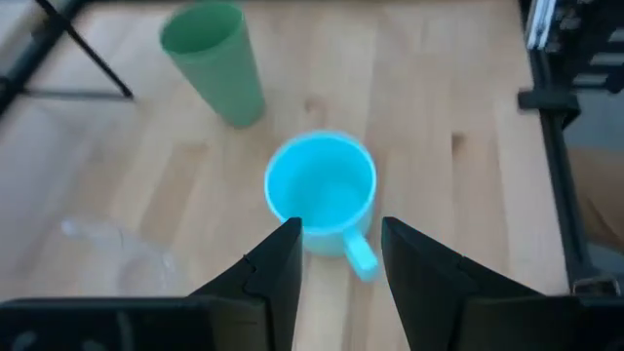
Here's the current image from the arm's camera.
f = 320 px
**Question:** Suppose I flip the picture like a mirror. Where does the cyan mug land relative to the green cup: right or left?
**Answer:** Left.

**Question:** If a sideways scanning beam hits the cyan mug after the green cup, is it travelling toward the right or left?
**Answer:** Right.

